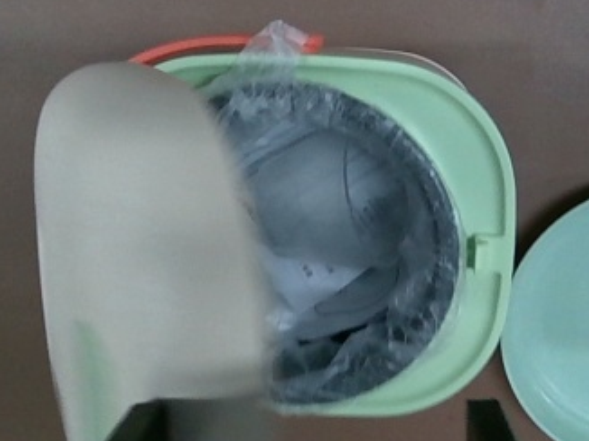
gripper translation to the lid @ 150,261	0.037 m left, then 0.034 m up, then 0.001 m back.
